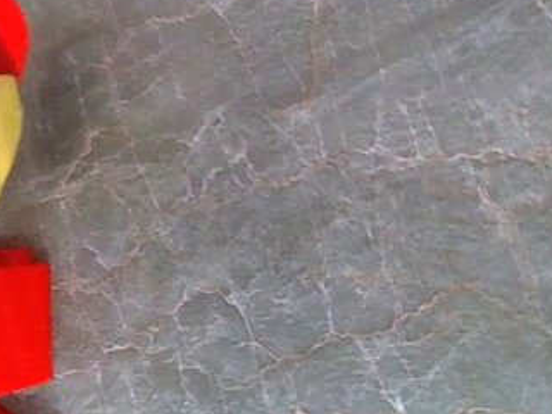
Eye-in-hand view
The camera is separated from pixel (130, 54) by 196 millimeters.
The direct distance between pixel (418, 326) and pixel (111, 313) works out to 95 millimeters.
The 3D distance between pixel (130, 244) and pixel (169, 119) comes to 39 millimeters.
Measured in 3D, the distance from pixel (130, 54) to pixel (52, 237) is 65 millimeters.
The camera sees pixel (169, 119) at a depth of 188 millimeters.
